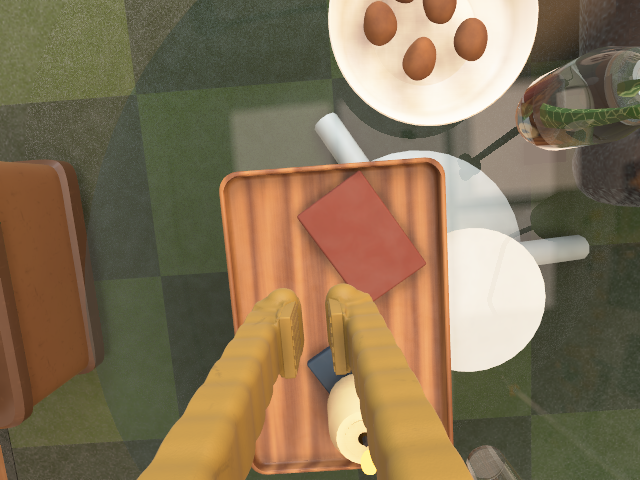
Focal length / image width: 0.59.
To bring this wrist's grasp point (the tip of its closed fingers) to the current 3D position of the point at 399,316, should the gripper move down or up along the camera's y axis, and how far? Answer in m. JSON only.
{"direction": "down", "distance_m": 0.075}

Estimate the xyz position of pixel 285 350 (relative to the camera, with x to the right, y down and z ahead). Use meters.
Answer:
(-0.017, 0.055, 0.194)

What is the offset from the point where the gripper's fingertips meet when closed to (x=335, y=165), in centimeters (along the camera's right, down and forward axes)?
(2.6, -15.9, 34.8)

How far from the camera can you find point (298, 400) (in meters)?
0.648

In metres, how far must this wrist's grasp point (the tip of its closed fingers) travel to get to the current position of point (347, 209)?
0.376

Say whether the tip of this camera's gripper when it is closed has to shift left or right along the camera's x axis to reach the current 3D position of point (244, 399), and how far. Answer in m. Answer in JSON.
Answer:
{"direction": "left", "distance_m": 0.022}

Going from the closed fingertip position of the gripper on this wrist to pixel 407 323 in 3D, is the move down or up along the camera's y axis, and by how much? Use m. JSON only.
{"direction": "down", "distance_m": 0.086}

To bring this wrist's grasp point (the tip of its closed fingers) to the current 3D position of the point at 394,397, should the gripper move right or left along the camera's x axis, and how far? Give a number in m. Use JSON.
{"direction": "right", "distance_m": 0.026}

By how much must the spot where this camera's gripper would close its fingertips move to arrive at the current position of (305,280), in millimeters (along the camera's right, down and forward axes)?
(-20, 16, 391)

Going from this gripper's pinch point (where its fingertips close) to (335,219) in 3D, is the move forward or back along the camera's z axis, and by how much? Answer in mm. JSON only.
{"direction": "forward", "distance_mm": 363}

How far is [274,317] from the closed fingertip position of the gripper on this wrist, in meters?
0.035

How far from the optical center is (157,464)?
9.6cm

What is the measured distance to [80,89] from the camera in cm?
104.1

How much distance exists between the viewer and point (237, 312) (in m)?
0.612

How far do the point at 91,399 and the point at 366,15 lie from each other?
1256 millimetres

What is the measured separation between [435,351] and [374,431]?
0.568 meters

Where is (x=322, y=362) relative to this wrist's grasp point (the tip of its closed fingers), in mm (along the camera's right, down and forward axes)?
(7, 147, 393)

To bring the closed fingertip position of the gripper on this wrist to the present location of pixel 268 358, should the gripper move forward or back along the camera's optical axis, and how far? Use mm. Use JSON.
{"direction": "back", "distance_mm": 61}

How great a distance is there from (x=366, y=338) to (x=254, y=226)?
1.532 feet

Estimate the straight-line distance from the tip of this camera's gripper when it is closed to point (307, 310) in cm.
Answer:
40.4
